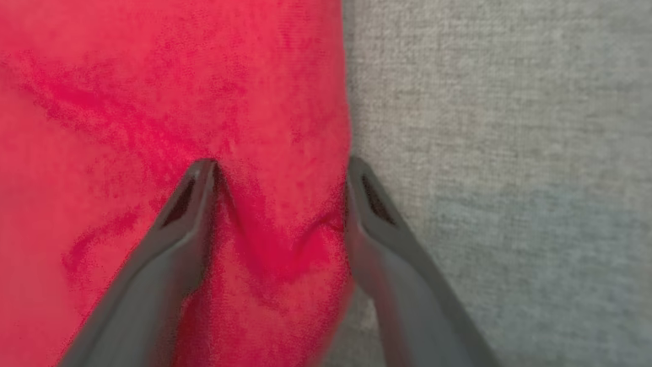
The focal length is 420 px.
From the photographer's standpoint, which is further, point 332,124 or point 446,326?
point 332,124

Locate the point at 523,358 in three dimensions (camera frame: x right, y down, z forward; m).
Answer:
(0.041, 0.037, 0.099)

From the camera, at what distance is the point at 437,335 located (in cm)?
7.0

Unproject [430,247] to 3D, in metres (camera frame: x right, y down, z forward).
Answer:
(0.023, 0.014, 0.102)

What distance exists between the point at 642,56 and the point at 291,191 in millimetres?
77

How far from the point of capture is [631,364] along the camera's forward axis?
0.09 metres

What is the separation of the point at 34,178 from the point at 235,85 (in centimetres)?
6.1

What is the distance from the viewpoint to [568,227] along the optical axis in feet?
0.31

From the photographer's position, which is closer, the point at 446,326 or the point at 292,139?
the point at 446,326

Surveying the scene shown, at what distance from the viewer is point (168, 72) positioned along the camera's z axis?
99 mm

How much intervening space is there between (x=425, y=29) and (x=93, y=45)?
83mm

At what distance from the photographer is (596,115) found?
9.2 cm

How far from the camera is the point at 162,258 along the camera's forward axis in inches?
2.97

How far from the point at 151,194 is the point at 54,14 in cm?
5.6

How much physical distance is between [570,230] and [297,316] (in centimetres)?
6.1

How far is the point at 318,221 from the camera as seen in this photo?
0.10 metres

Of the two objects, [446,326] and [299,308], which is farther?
[299,308]

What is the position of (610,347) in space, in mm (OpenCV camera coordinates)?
(57, 33, 95)

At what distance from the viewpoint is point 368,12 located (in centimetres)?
10.2

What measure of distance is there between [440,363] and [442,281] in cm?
1.5

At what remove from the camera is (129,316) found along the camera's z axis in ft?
0.21
